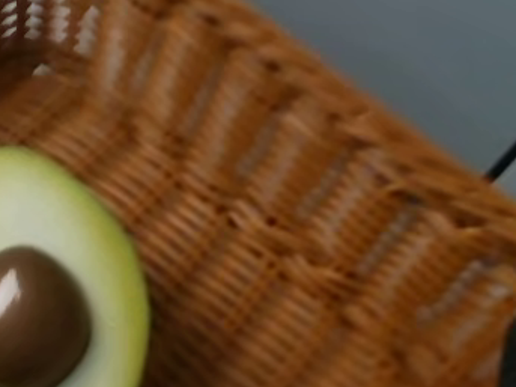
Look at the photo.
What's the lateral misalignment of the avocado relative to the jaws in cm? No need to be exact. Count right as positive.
-3
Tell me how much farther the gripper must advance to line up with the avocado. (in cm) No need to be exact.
9
